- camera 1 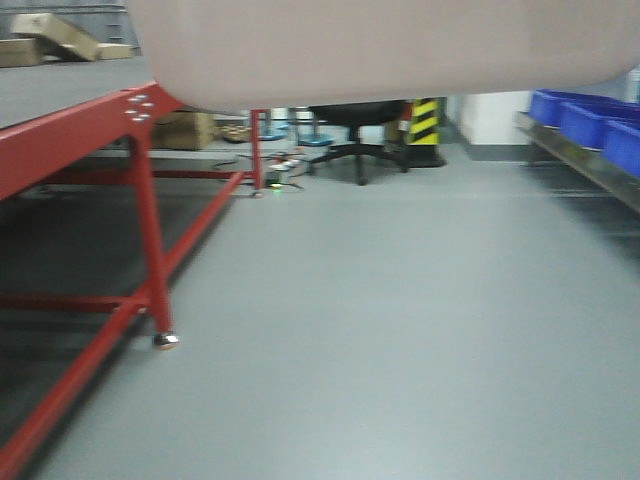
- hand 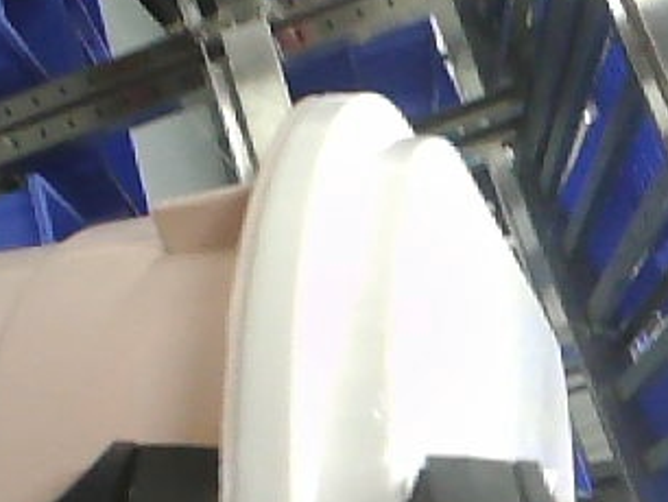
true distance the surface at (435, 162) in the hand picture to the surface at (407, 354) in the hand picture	34 mm
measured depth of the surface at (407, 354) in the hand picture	119 mm
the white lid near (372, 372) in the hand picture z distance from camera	113 mm
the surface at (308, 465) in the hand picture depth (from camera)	104 mm
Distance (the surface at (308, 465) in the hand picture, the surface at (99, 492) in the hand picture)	20 mm
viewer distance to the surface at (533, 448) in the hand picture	169 mm
